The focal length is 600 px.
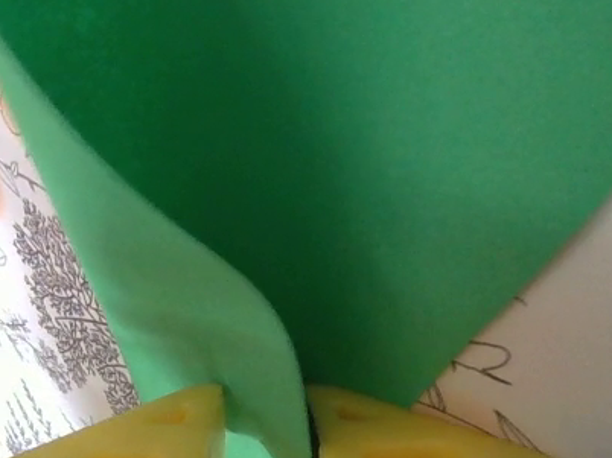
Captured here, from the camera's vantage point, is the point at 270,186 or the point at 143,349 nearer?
the point at 270,186

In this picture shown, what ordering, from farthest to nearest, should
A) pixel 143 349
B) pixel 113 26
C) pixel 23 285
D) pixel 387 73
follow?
1. pixel 23 285
2. pixel 143 349
3. pixel 113 26
4. pixel 387 73

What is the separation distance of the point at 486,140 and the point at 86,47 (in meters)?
0.060

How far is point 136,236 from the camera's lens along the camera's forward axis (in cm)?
9.6

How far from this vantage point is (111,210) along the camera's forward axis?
97mm

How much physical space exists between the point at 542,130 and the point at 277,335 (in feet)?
0.147

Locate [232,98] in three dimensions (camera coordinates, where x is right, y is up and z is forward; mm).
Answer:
(-10, 18, 78)

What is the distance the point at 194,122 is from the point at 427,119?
0.036 meters

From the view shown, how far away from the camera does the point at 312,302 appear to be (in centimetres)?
8.4

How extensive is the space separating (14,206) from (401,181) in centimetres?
12.0

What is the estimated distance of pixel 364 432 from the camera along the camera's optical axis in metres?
0.075

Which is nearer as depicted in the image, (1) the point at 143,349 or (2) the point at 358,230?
(2) the point at 358,230

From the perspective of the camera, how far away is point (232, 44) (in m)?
0.074

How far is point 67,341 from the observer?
16.2 cm

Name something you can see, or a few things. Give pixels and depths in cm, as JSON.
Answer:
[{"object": "sheet", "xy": [375, 92], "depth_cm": 6.4}]

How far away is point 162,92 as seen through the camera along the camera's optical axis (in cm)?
8.4

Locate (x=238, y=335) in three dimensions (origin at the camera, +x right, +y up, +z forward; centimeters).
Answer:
(-1.0, -1.6, 8.9)

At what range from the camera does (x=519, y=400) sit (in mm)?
69
